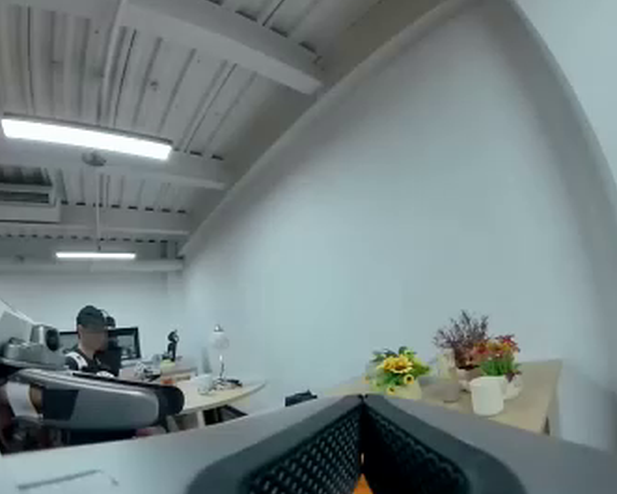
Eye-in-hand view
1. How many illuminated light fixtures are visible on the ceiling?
Two light fixtures
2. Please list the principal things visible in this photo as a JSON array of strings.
["person", "tables", "flower arrangements", "white cylindrical container", "ceiling lights", "wall", "gripper fingers"]
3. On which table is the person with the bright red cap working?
The cap worn by the person in view is dark, not bright red.
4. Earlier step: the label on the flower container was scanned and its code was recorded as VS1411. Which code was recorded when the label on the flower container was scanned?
The recorded code was VS1411.
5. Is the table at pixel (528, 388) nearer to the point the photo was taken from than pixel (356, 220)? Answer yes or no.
yes
